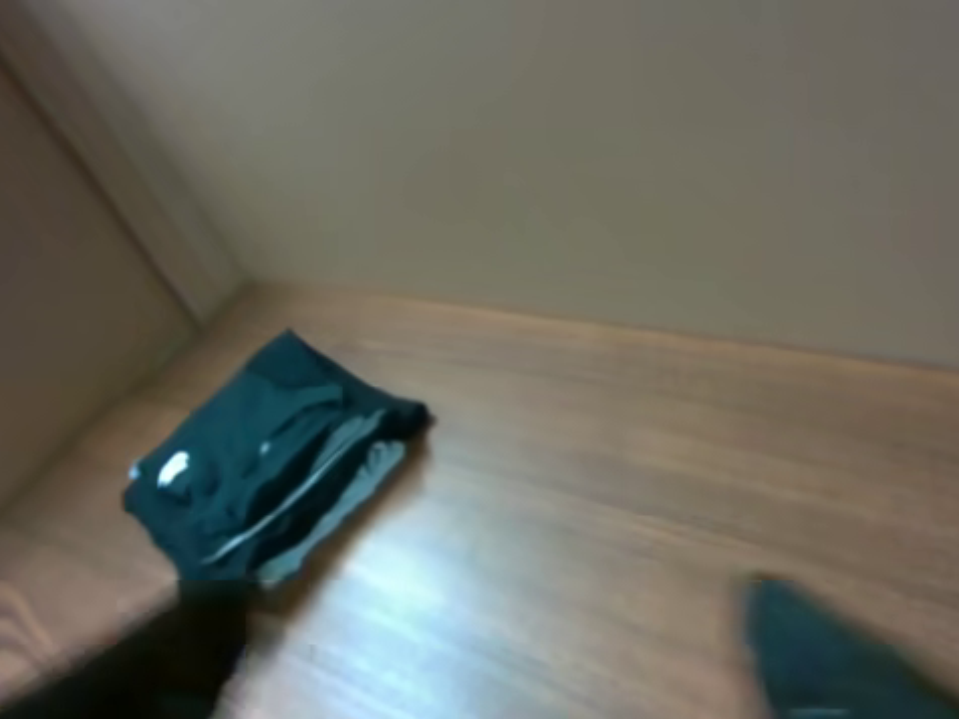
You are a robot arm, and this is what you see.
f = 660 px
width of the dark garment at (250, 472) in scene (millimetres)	254
